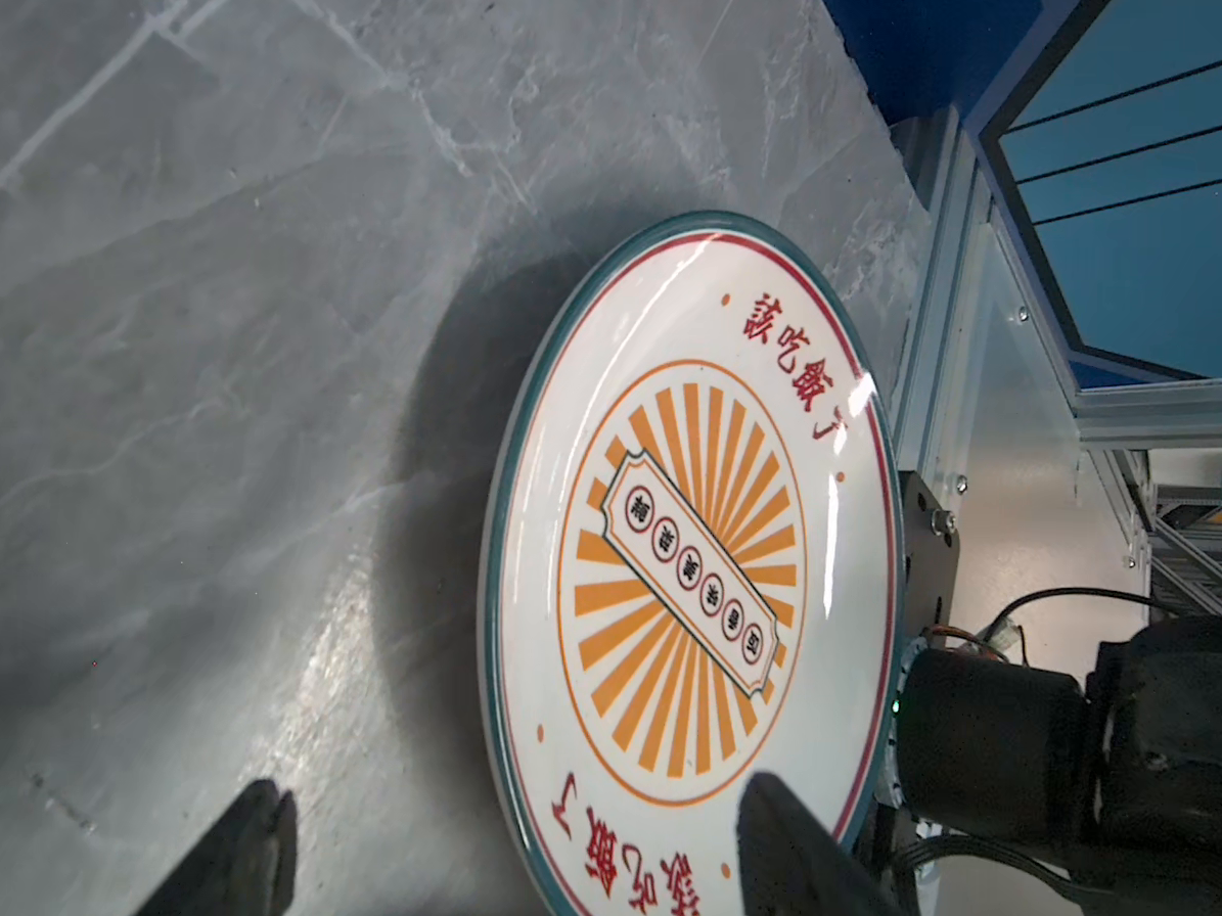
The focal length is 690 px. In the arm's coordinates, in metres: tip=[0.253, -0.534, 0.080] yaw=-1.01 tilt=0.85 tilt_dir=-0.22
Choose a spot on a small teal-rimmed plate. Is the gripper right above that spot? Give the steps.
Small teal-rimmed plate: at (694, 544)
Spot straight below the gripper: (324, 715)
Offset right in the image: about 0.117 m
Offset up in the image: about 0.028 m
Image right, in the arm's axes = (cos(yaw), sin(yaw)) = (cos(-1.01), sin(-1.01)) = (0.532, -0.847)
Image up, in the arm's axes = (-sin(yaw), cos(yaw)) = (0.847, 0.532)
Move = offset right * image right + offset up * image up = 0.117 * (0.532, -0.847) + 0.028 * (0.847, 0.532) = (0.086, -0.084) m
New position = tip + move = (0.253, -0.534) + (0.086, -0.084) = (0.339, -0.618) m
Length of the move = sqrt(0.086^2 + (-0.084)^2) = 0.120 m
Lined up (within 0.02 m)? 0.120 >= 0.02, so no
